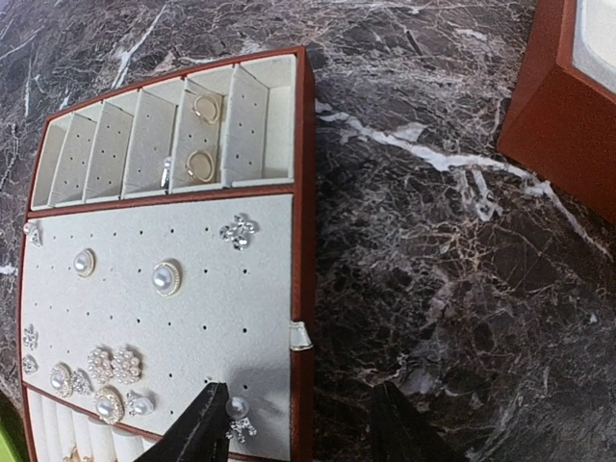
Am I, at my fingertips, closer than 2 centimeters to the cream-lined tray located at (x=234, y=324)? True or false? false
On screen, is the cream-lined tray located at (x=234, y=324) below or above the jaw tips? above
